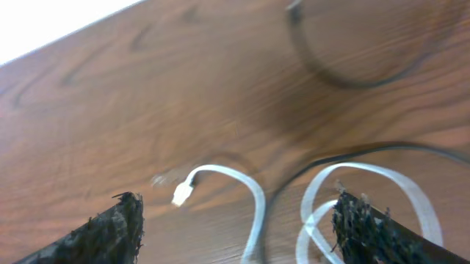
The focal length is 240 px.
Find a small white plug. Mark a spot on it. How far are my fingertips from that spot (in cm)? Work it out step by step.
Where the fingertips would meet: at (232, 218), depth: about 9.5 cm
Small white plug: at (183, 191), depth: about 27.5 cm
Forward = object depth - fingertip depth = 27.5 - 9.5 = 18.0 cm
Right of the fingertips: about -5.6 cm
Down from the fingertips: about 3.5 cm
Distance = sqrt(forward^2 + right^2 + down^2) = sqrt(18.0^2 + (-5.6)^2 + 3.5^2) = 19.2 cm
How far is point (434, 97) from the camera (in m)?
0.231
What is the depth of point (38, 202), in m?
0.332
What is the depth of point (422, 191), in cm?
21.1
